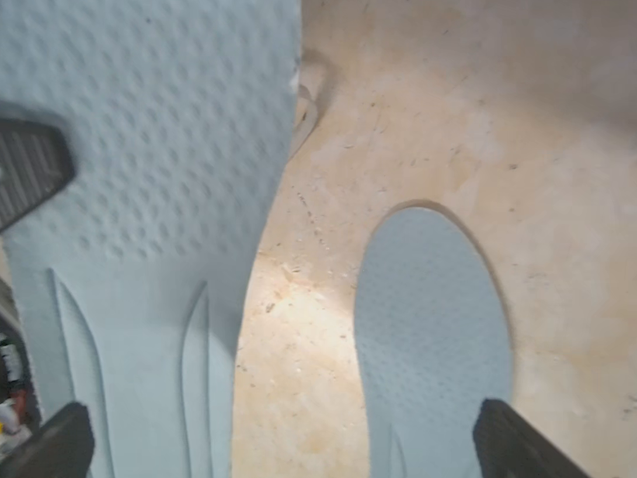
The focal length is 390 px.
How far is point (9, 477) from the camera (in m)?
0.07
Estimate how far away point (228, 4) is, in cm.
8.9
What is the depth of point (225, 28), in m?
0.09
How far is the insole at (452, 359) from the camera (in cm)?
21.8
